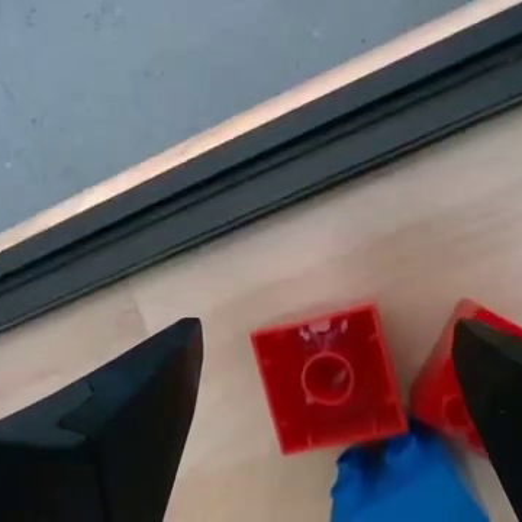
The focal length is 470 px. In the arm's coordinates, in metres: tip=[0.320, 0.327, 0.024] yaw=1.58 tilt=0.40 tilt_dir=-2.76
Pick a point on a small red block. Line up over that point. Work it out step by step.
Small red block: at (324, 380)
Where the gripper would land: (328, 344)
Error right in the picture ≈ -0.001 m
Error up in the picture ≈ -0.009 m
Picture right, in the arm's axes = (cos(yaw), sin(yaw)) = (cos(1.58), sin(1.58)) = (-0.009, 1.000)
Picture up, in the arm's axes = (-sin(yaw), cos(yaw)) = (-1.000, -0.009)
Move = error right × picture right + error up × picture up = -0.001 × (-0.009, 1.000) + (-0.009) × (-1.000, -0.009) = (0.009, -0.001) m
Goal = tip + move = (0.320, 0.327) + (0.009, -0.001) = (0.329, 0.326) m
Distance to move = √(0.009² + (-0.001)²) = 0.009 m
Lined up already (within 0.02 m)? 0.009 < 0.02, so yes
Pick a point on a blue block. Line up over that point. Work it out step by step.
Blue block: at (396, 479)
Where the gripper would land: (328, 344)
Error right in the picture ≈ 0.016 m
Error up in the picture ≈ -0.029 m
Picture right, in the arm's axes = (cos(yaw), sin(yaw)) = (cos(1.58), sin(1.58)) = (-0.009, 1.000)
Picture up, in the arm's axes = (-sin(yaw), cos(yaw)) = (-1.000, -0.009)
Move = error right × picture right + error up × picture up = 0.016 × (-0.009, 1.000) + (-0.029) × (-1.000, -0.009) = (0.029, 0.016) m
Goal = tip + move = (0.320, 0.327) + (0.029, 0.016) = (0.349, 0.343) m
Distance to move = √(0.029² + 0.016²) = 0.033 m
Lined up already (within 0.02 m)? 0.033 ≥ 0.02, so no
